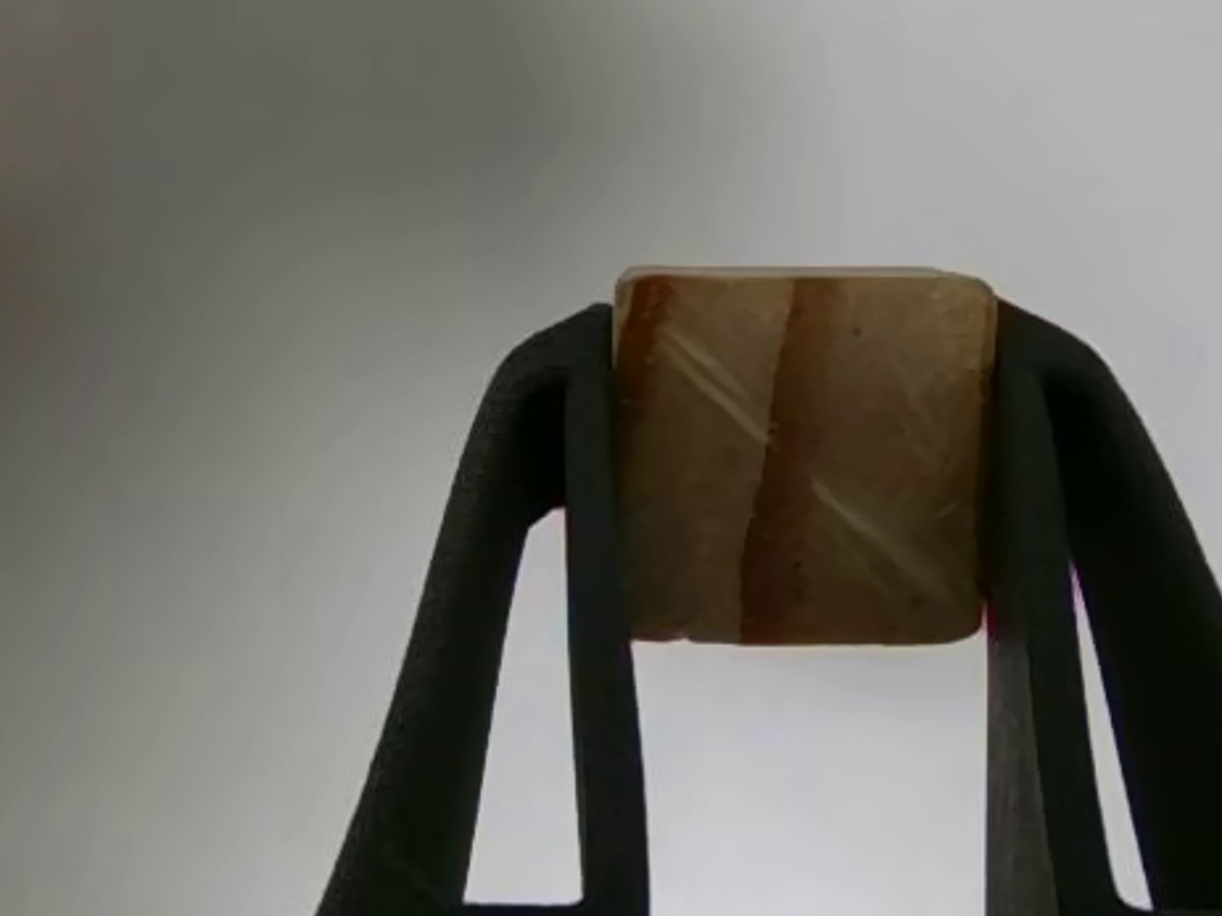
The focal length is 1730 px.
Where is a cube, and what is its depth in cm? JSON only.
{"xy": [808, 452], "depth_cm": 12.8}
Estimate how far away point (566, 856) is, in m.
0.26
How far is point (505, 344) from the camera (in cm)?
25.2
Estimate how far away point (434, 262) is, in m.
0.25
